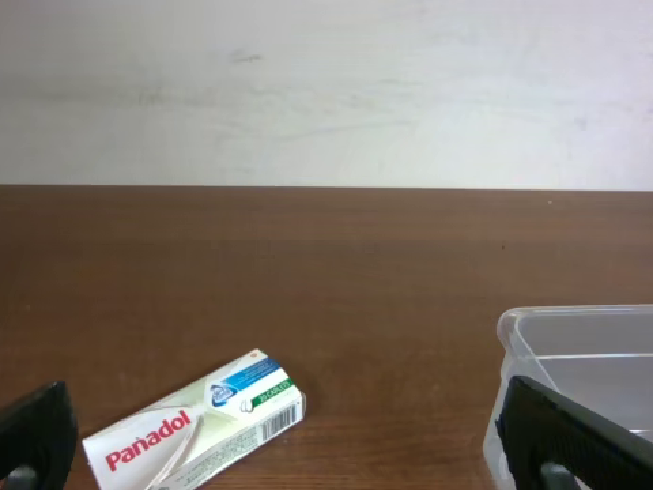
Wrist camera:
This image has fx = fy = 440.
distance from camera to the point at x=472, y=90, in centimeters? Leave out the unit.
58.2

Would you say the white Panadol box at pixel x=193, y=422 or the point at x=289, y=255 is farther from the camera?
point at x=289, y=255

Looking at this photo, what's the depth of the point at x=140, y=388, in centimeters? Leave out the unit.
30.1

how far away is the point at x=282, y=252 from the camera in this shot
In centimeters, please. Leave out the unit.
47.2

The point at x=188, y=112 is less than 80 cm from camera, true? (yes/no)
Yes.

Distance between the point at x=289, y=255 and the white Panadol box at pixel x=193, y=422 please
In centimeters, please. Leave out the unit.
24.2

